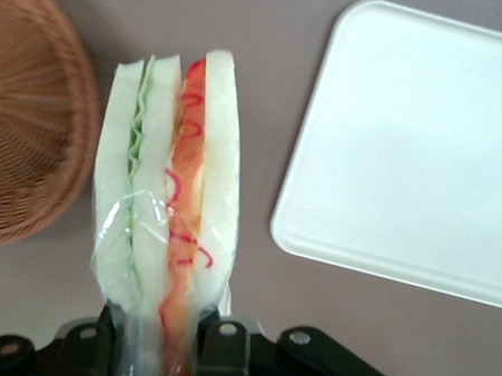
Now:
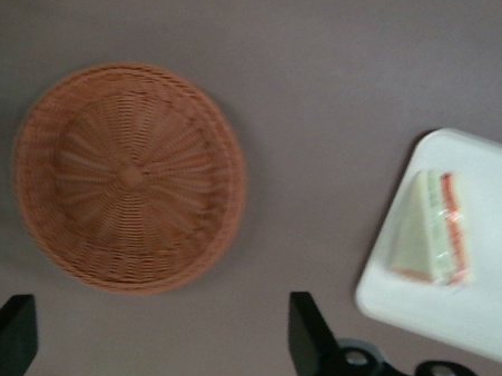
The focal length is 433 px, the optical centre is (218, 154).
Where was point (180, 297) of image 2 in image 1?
[60, 243]
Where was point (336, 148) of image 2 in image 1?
[228, 37]
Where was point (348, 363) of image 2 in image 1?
on the gripper
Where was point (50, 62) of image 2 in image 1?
out of view
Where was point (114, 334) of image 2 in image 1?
out of view
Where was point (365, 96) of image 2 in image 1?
out of view
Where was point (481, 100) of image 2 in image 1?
out of view
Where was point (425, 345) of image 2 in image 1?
[361, 282]
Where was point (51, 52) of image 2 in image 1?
out of view
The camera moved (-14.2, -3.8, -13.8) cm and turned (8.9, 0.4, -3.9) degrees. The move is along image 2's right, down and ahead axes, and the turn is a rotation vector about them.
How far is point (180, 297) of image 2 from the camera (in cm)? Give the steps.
In image 1: (60, 243)
Lens distortion: small
With the camera's turn undone = (60, 243) rotated by (-8.9, -0.4, 3.9) degrees = (41, 304)
Disparity in x = 41 - 180 = -139 px
Pixels from centre = 41 - 218 = -177 px
Depth = (focal length * move right - pixels from centre * move ahead) / disparity = (433 * (-14.2) - (-177) * (-13.8)) / (-139) = (-6148.6 - 2442.6) / (-139) = -8591.2 / (-139) = 61.8 cm
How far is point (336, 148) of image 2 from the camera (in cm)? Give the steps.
In image 1: (228, 37)
Lens distortion: small
With the camera's turn undone = (228, 37) rotated by (-8.9, -0.4, 3.9) degrees = (230, 108)
Disparity in x = 230 - 336 = -106 px
Pixels from centre = 230 - 218 = 12 px
Depth = (focal length * move right - pixels from centre * move ahead) / disparity = (433 * (-14.2) - 12 * (-13.8)) / (-106) = (-6148.6 - (-165.6)) / (-106) = -5983 / (-106) = 56.4 cm
